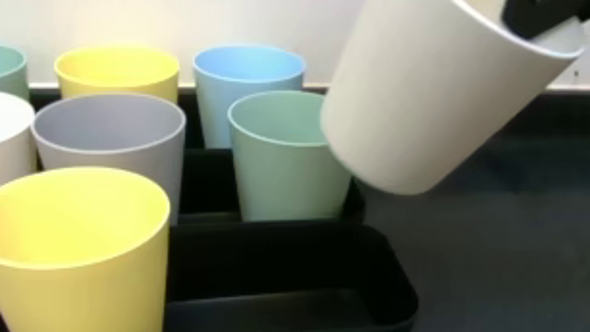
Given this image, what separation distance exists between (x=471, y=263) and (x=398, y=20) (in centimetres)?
25.1

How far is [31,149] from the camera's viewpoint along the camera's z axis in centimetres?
33.3

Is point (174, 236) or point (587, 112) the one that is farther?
point (587, 112)

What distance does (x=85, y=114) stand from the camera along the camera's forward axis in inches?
14.17

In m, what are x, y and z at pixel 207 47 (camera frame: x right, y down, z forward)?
(-0.065, -0.089, 0.493)

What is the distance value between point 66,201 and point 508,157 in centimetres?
40.7

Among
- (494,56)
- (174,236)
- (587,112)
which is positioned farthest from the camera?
(587,112)

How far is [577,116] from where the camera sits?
1.901 feet

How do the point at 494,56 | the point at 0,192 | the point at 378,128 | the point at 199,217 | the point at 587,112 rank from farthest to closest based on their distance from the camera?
the point at 587,112 → the point at 199,217 → the point at 0,192 → the point at 378,128 → the point at 494,56

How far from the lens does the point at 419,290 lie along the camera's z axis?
374mm

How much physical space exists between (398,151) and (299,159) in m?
0.12

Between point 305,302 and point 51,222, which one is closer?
point 51,222

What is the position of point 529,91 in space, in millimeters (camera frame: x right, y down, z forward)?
(77, -24, 203)

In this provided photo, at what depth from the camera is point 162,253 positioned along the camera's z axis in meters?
0.26

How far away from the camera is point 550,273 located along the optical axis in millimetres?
398

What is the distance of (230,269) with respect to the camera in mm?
340

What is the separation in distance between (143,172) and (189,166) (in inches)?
2.97

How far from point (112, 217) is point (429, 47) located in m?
0.18

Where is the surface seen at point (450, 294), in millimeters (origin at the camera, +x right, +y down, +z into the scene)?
(95, 78, 371)

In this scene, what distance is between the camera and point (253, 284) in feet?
1.14

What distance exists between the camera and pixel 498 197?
1.622ft

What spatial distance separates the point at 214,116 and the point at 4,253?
0.597 ft

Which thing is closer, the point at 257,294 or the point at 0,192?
the point at 0,192
